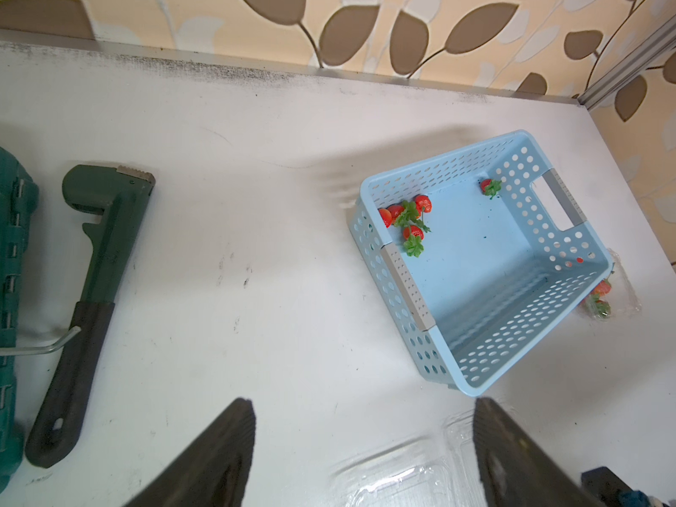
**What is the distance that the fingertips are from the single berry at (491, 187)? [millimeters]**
414 millimeters

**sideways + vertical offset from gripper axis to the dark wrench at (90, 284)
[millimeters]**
left 224 millimeters, down 40 millimeters

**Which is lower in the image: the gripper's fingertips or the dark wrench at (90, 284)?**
the gripper's fingertips

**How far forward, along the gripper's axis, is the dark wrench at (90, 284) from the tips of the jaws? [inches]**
5 inches

